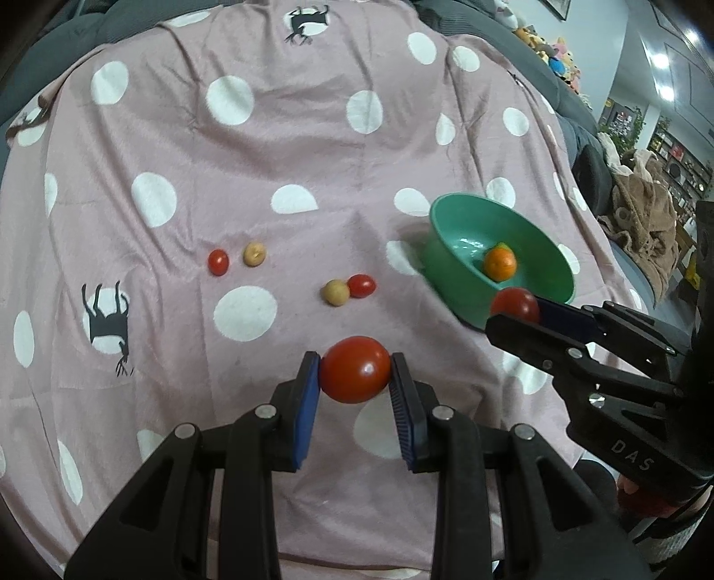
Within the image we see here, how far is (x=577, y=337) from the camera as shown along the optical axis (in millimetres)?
112

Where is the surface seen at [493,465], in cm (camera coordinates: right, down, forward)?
(4.0, 5.1, 6.1)

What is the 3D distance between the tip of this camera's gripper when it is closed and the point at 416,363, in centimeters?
12.8

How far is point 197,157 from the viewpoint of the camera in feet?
0.920

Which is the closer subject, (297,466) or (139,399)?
(297,466)

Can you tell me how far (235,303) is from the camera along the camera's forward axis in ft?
0.882

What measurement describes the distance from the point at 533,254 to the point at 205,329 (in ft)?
1.419

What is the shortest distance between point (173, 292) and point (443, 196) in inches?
13.43

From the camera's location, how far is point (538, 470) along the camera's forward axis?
0.050 m

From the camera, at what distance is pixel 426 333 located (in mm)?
254

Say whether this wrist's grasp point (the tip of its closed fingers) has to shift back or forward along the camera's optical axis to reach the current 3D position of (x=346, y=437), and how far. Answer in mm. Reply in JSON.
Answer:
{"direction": "forward", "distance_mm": 57}

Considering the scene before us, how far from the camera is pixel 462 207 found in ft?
1.143

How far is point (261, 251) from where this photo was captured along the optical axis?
0.983 ft

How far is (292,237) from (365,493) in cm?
28.5

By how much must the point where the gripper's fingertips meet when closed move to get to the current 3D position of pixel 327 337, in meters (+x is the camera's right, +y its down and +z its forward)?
(-0.028, 0.009, 0.127)

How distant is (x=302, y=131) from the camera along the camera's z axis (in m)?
0.324

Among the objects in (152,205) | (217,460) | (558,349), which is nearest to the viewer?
(217,460)

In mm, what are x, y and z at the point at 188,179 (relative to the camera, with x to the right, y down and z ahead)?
(-213, -142, 276)

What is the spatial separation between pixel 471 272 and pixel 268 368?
200mm

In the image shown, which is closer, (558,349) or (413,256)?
(558,349)

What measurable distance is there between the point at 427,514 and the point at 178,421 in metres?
0.209

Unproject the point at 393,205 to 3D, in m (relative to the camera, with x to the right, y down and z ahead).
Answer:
(0.060, -0.144, 0.440)

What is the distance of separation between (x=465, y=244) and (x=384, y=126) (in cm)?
22.7

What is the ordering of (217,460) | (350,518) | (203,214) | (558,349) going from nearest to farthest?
1. (217,460)
2. (558,349)
3. (350,518)
4. (203,214)

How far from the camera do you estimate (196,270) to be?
0.928ft

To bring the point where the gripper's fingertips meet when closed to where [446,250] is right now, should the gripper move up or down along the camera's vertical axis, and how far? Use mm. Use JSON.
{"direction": "up", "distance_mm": 75}

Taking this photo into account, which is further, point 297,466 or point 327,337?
point 327,337
